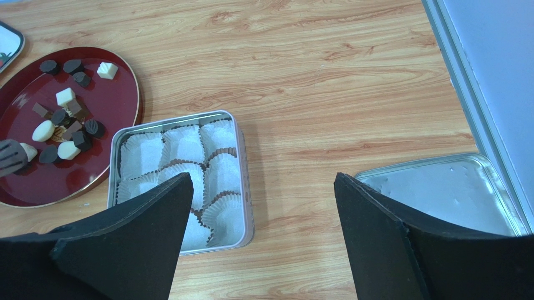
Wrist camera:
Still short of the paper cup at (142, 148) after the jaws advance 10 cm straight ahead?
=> yep
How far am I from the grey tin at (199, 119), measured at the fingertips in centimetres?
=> The grey tin at (199, 119) is 27.0 cm away.
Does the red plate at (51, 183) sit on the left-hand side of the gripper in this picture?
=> yep
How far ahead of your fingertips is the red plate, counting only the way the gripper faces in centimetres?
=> 14.9 cm forward.
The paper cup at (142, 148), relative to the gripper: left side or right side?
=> Hmm, left.
